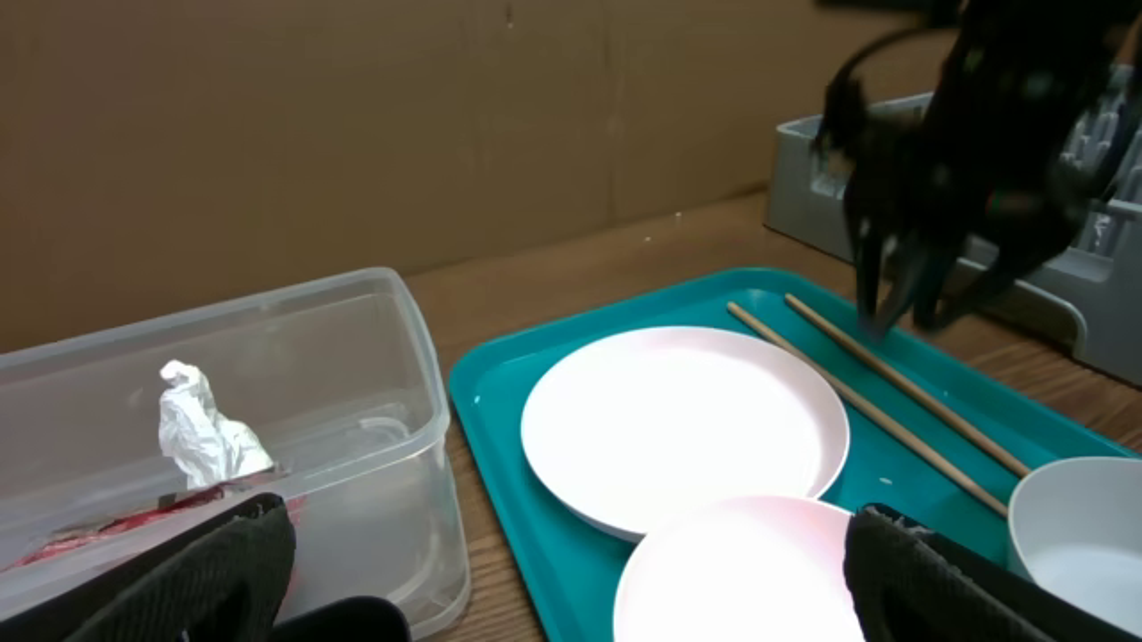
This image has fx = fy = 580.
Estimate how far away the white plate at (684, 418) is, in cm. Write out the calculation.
Physical size ≈ 18.4 cm
Edge pixels: (528, 460), (830, 389)
Size in pixels = √((830 − 528)² + (460 − 389)²) = 310 px
Distance = focal length × physical size / size in pixels = 580 × 18.4 / 310 = 34.4 cm
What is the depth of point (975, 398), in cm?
35.1
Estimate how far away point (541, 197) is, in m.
0.623
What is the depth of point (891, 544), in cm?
8.3
